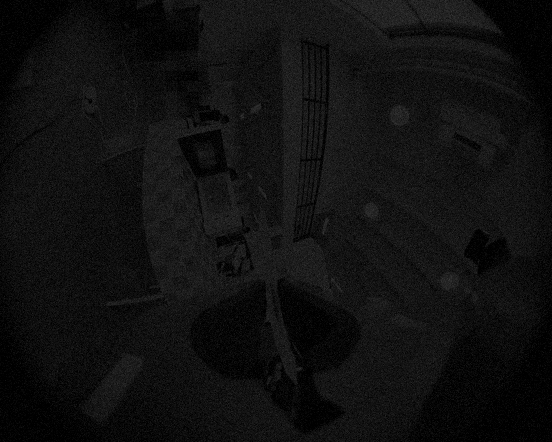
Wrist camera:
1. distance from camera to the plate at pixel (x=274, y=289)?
0.11 meters
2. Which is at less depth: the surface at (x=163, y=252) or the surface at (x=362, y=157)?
The surface at (x=163, y=252)
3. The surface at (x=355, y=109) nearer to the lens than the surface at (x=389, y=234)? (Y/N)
Y
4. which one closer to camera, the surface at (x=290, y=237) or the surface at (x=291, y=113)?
The surface at (x=291, y=113)
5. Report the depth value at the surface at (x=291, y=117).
2.32 meters
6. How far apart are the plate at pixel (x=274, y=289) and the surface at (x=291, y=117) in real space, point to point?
3.15 meters
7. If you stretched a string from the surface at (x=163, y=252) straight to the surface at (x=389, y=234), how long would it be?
5.17 meters
